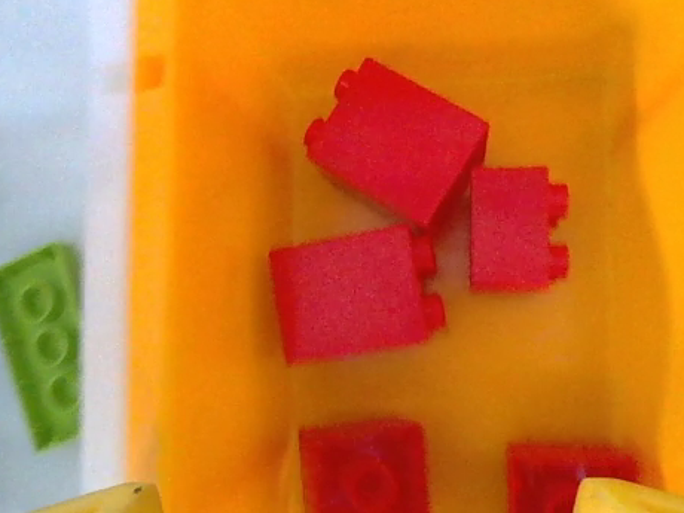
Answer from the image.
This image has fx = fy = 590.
Carrying the green brick seen at column 31, row 290 to the orange bin seen at column 617, row 55 means a horizontal move to the right in the frame.
The answer for where the orange bin seen at column 617, row 55 is vertically in the image relative to the green brick seen at column 31, row 290 is up.
